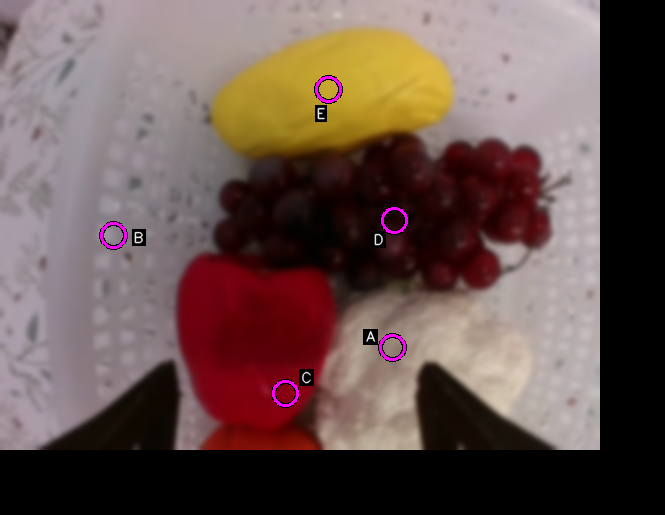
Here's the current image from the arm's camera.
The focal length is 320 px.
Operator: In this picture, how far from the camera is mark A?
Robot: 4.9 inches
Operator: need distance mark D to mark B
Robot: 4.6 inches
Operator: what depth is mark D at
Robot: 5.3 inches
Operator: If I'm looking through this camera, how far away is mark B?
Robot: 4.3 inches
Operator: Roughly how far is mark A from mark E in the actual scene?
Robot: 4.3 inches
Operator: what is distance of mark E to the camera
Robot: 4.9 inches
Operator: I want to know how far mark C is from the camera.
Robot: 4.8 inches
